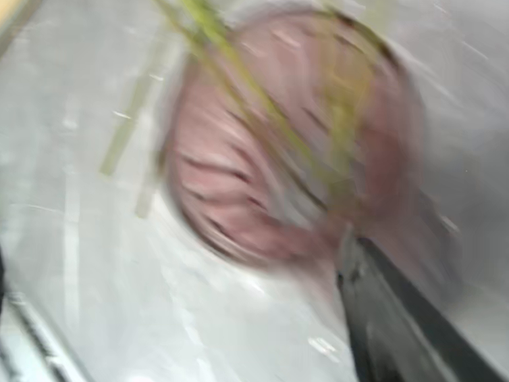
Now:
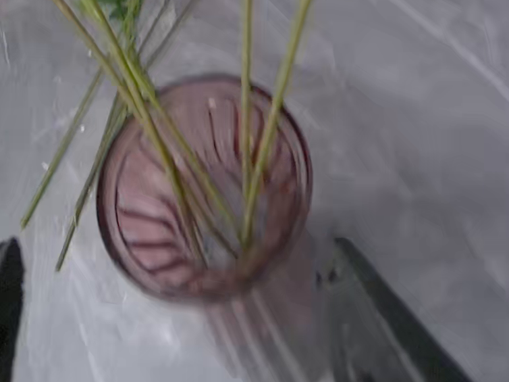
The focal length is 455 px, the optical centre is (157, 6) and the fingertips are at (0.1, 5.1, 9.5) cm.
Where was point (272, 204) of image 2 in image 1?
[367, 154]
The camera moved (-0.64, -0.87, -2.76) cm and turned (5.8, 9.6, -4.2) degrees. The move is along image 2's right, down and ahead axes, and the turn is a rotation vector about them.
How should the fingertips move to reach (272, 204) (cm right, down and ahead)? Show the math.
In image 1: (367, 154)
Lens distortion: small
Without the rotation = (367, 154) rotated by (-5.8, -9.6, 4.2) degrees = (274, 209)
Disparity in y = 209 - 204 = 5 px, too small to triangulate
Depth: about 19.4 cm
Right of the camera: about 4.9 cm
Down from the camera: about 7.9 cm
From the fingertips = (right, down, depth) - fingertips = (4.9, 7.9, 19.4) - (0.1, 5.1, 9.5) = (4.8, 2.8, 9.9) cm
Between the fingers? no
